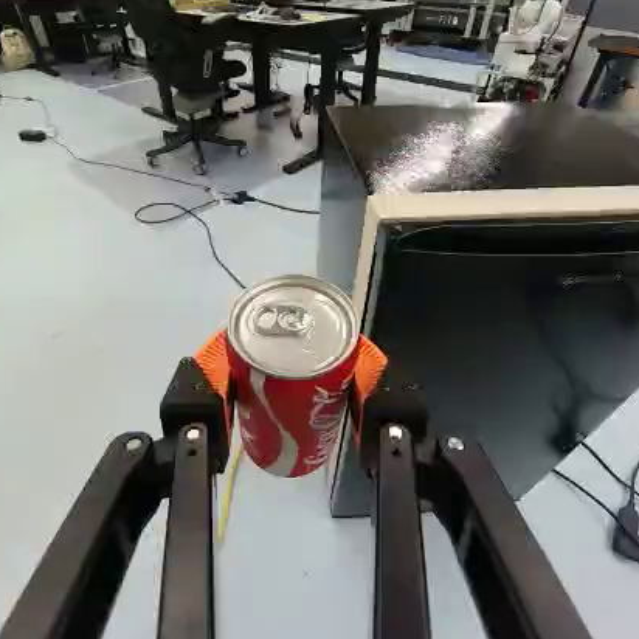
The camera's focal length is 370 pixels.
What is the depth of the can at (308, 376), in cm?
15.7
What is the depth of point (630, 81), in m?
2.624
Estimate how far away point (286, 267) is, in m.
1.581
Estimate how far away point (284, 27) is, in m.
1.715
